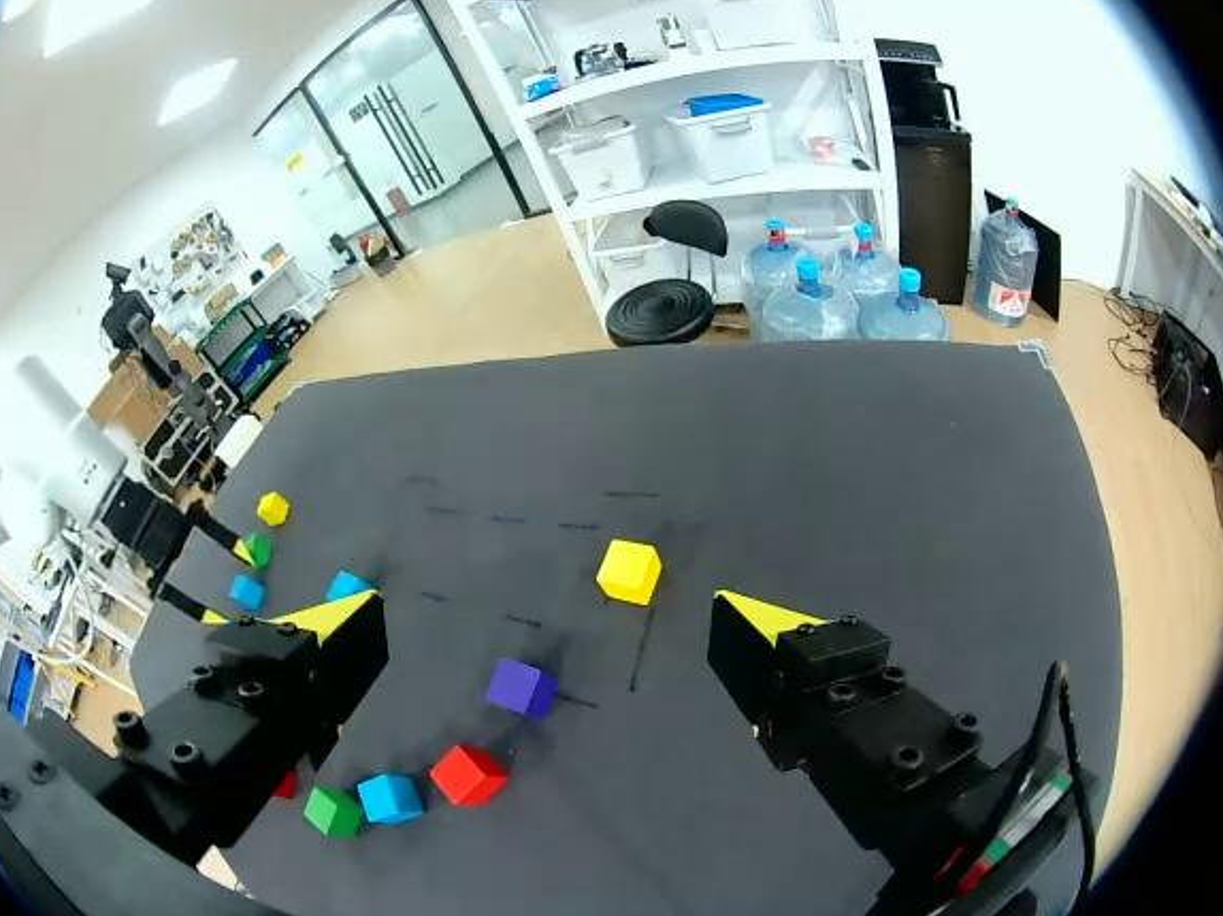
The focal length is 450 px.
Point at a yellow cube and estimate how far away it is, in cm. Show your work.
Pixel: (631, 567)
Opposite edges: (619, 600), (639, 543)
Size in the image = √((639 - 619)² + (600 - 543)²) = 60 px
Physical size ≈ 3.9 cm
Distance from the camera = focal length × physical size / size in the image = 450 × 3.9 / 60 = 29.2 cm
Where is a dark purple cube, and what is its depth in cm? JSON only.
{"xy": [518, 689], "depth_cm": 24.0}
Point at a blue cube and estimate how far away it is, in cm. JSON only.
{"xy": [390, 797], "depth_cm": 20.7}
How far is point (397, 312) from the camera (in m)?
3.29
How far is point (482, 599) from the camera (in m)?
0.33
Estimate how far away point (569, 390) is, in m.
0.47
